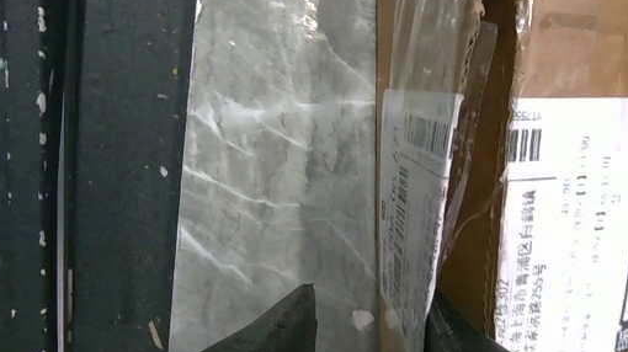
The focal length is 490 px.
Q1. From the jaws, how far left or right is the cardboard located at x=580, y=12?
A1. right 5 cm

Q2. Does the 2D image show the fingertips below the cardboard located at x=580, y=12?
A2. yes

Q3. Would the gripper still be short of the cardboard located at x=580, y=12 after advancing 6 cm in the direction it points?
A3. no

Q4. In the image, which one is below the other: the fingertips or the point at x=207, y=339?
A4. the point at x=207, y=339

